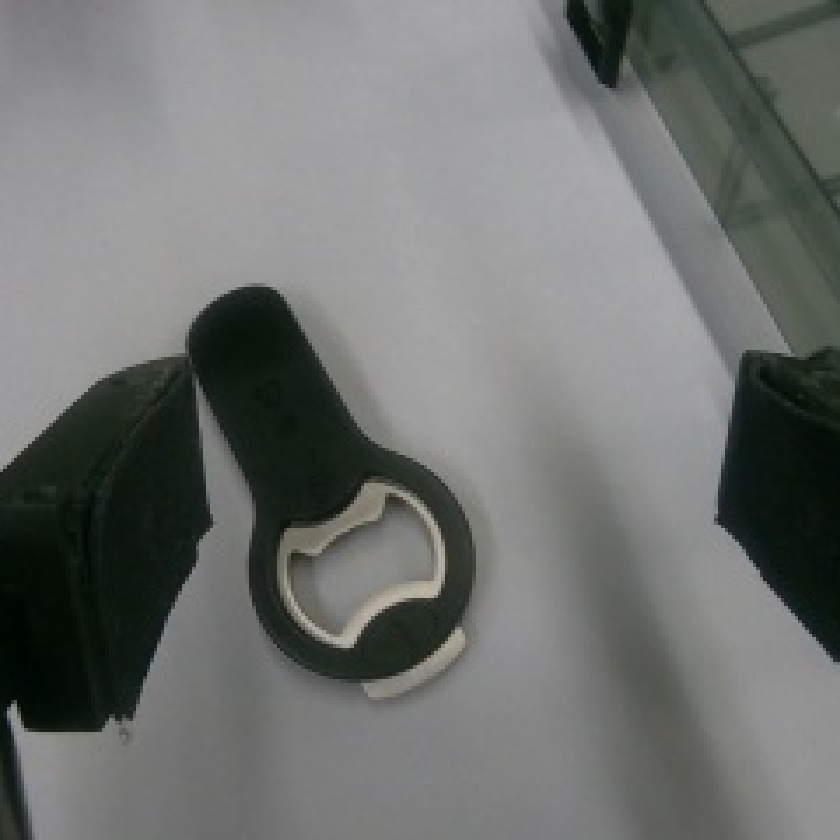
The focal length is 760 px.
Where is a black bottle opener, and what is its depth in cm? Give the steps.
Position in the image: (327, 516)
Edge pixels: (296, 320), (395, 692)
Size in the image = √((395 - 296)² + (692 - 320)²) = 385 px
True size ≈ 8.2 cm
Distance = focal length × true size / size in the image = 760 × 8.2 / 385 = 16.2 cm
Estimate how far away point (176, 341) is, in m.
0.189
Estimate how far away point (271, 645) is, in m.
0.155
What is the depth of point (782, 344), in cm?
15.9
